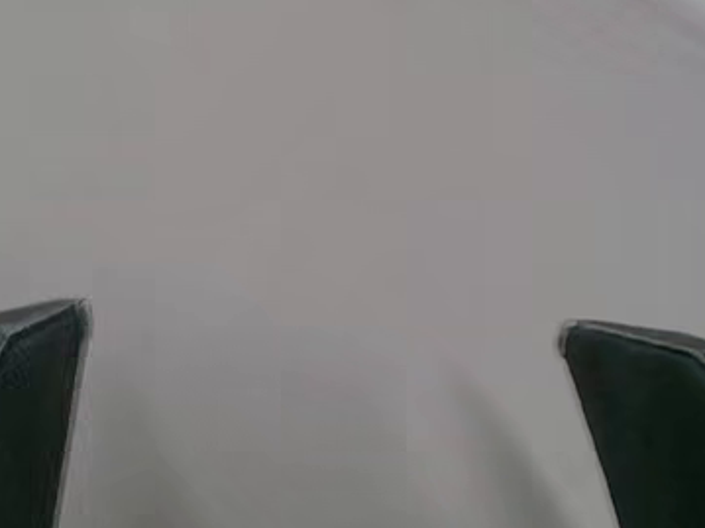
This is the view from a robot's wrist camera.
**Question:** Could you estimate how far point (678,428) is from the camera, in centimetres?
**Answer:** ~8.0 cm.

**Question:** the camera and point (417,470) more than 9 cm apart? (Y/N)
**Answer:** Y.

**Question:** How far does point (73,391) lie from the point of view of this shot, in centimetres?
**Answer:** ~9.3 cm.

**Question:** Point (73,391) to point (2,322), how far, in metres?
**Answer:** ~0.018 m.

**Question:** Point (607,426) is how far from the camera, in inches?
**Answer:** ~3.7 in.

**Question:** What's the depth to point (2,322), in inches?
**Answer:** ~3.1 in.

